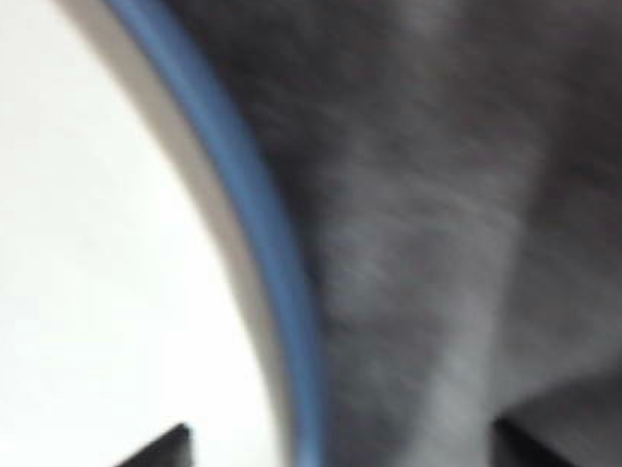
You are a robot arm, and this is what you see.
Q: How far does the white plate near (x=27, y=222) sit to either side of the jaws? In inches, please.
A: It comes to 2.6 inches to the left.
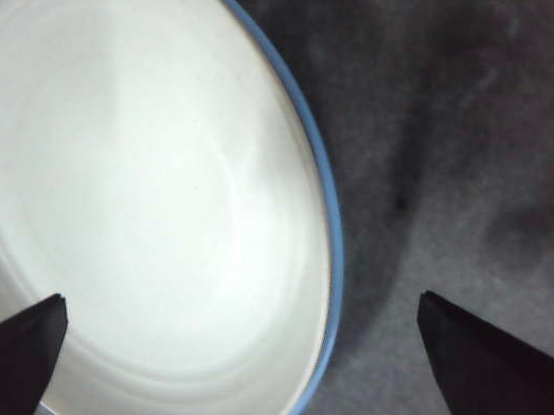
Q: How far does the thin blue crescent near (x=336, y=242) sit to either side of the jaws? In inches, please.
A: It comes to 1.1 inches to the right.
